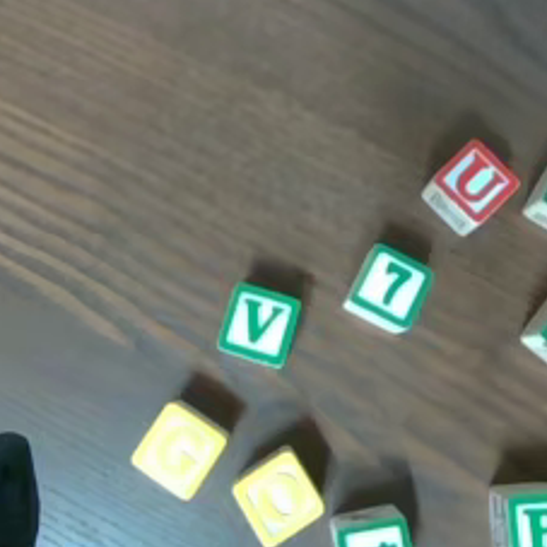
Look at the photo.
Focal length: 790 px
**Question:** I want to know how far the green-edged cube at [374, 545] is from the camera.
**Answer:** 12.7 in.

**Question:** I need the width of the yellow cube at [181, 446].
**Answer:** 1.2 in.

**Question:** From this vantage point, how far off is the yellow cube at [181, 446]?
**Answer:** 13.0 in.

